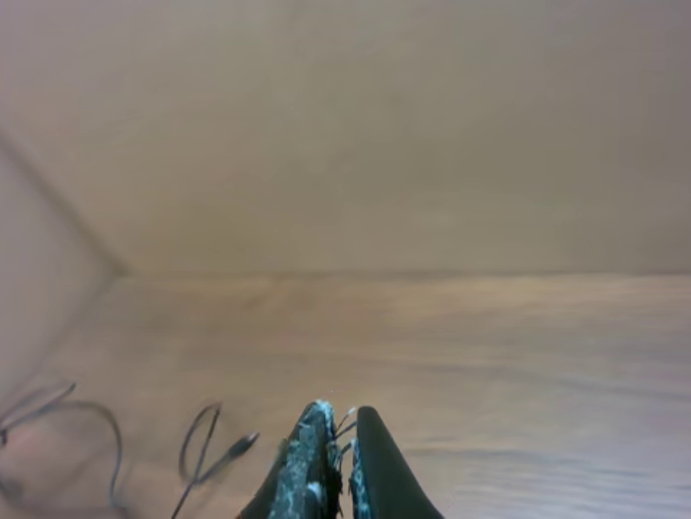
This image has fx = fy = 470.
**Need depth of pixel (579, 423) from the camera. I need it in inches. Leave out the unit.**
19.6

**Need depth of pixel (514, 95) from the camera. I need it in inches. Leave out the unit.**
19.3

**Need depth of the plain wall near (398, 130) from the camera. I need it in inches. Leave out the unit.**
22.6

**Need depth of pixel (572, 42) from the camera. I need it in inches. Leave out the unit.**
17.0

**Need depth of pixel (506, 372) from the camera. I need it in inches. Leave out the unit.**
22.6

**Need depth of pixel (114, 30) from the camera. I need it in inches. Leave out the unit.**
24.6

